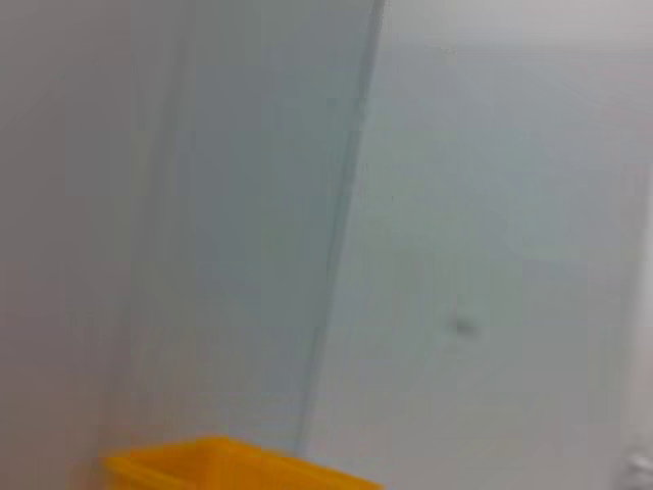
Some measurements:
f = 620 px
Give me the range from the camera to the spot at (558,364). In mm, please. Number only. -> 781
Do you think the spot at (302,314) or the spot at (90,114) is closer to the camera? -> spot at (90,114)
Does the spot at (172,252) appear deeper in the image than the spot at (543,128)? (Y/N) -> N
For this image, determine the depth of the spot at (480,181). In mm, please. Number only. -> 845
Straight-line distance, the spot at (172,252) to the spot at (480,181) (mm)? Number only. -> 460
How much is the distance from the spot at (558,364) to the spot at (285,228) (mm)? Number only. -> 382
